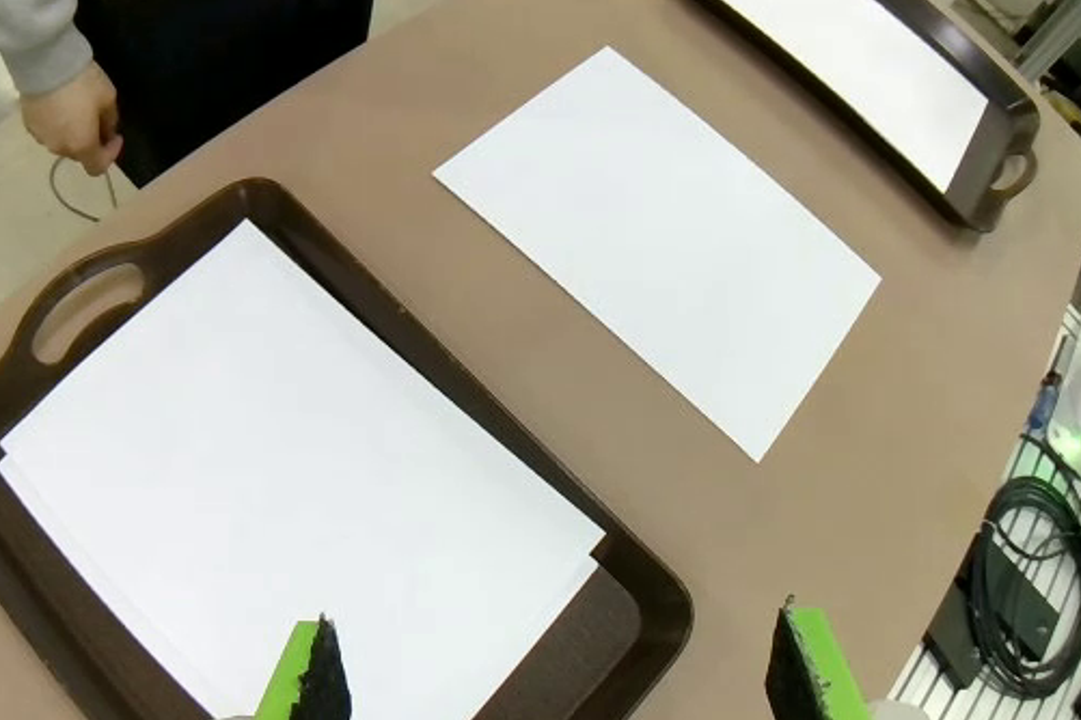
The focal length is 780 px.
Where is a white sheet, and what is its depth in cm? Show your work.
Location: (618, 190)
Opposite edges: (523, 106), (822, 371)
Size in the image = sqrt((822 - 523)^2 + (371 - 106)^2) = 400 px
Actual size: about 29.6 cm
Depth = focal length * actual size / size in the image = 780 * 29.6 / 400 = 57.7 cm
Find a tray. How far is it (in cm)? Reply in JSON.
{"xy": [609, 647], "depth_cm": 43.2}
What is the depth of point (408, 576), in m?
0.420
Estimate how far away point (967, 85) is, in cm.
72.2
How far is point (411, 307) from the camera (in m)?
0.483
